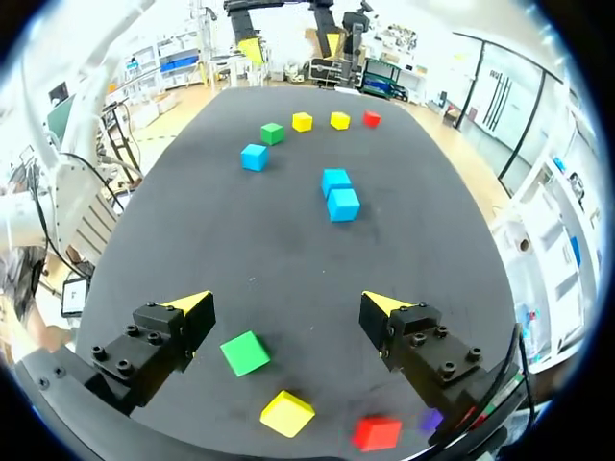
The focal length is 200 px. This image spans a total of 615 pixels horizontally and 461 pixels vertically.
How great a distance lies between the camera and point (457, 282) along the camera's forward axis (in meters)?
0.205

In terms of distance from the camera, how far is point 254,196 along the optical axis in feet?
0.894

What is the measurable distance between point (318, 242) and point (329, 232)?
0.79 inches

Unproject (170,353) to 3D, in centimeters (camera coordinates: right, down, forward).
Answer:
(-4.6, 4.8, 5.3)

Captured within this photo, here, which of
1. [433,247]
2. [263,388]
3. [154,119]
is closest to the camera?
[263,388]

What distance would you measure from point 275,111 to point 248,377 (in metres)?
0.525

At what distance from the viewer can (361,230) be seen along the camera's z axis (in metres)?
0.250

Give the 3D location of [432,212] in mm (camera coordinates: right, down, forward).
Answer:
(230, -18, 280)

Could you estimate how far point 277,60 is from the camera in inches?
115.14

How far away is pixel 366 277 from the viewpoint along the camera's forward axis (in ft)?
0.693

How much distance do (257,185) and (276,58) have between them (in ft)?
13.225

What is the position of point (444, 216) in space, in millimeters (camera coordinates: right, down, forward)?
(256, -12, 278)

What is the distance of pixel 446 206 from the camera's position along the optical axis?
29.2 centimetres

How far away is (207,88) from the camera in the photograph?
283.3cm

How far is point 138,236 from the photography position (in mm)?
220

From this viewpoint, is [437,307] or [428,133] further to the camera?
[428,133]

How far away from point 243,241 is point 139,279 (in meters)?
0.142

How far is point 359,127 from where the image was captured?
43.5 centimetres

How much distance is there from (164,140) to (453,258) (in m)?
2.413

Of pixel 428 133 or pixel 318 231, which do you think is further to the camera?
pixel 428 133

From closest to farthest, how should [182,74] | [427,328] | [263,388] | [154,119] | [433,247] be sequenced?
[427,328]
[263,388]
[433,247]
[154,119]
[182,74]

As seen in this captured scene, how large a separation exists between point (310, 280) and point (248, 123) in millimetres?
370

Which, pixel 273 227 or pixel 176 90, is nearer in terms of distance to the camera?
pixel 273 227
